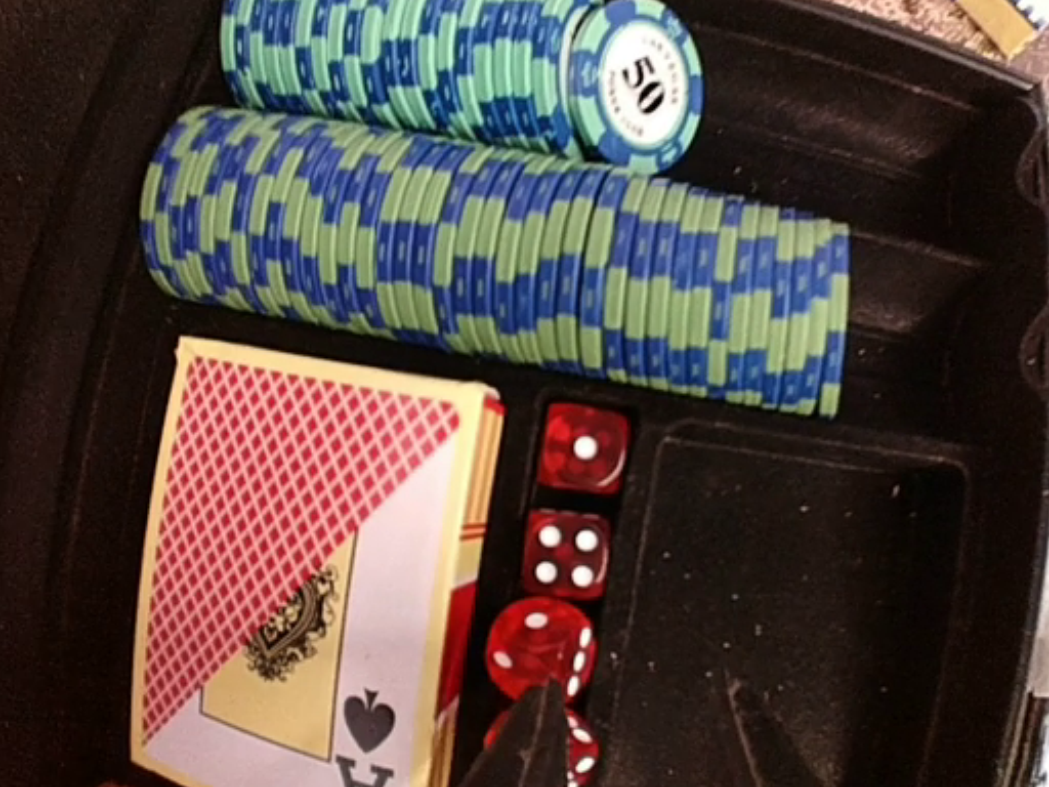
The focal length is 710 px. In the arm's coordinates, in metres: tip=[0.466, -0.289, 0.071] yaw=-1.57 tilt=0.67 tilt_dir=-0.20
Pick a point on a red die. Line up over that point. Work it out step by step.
Red die: pixel (586, 441)
Spot straight below the gripper: (608, 657)
Gap right in the picture ≈ -0.004 m
Gap up in the picture ≈ 0.042 m
Picture right, in the arm's axes = (cos(yaw), sin(yaw)) = (cos(-1.57), sin(-1.57)) = (0.001, -1.000)
Picture up, in the arm's axes = (-sin(yaw), cos(yaw)) = (1.000, 0.001)
Move = gap right × picture right + gap up × picture up = -0.004 × (0.001, -1.000) + 0.042 × (1.000, 0.001) = (0.042, 0.004) m
New position = tip + move = (0.466, -0.289) + (0.042, 0.004) = (0.508, -0.285) m
Length of the move = √(0.042² + 0.004²) = 0.042 m
Lined up before the move (within 0.02 m)? 0.042 ≥ 0.02, so no
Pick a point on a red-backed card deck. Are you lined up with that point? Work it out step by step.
Red-backed card deck: pixel (314, 544)
Spot straight below the gripper: (608, 657)
Gap right in the picture ≈ -0.053 m
Gap up in the picture ≈ 0.022 m
Picture right, in the arm's axes = (cos(yaw), sin(yaw)) = (cos(-1.57), sin(-1.57)) = (0.001, -1.000)
Picture up, in the arm's axes = (-sin(yaw), cos(yaw)) = (1.000, 0.001)
Move = gap right × picture right + gap up × picture up = -0.053 × (0.001, -1.000) + 0.022 × (1.000, 0.001) = (0.022, 0.053) m
New position = tip + move = (0.466, -0.289) + (0.022, 0.053) = (0.488, -0.236) m
Length of the move = √(0.022² + 0.053²) = 0.057 m
Lined up (within 0.02 m)? 0.057 ≥ 0.02, so no
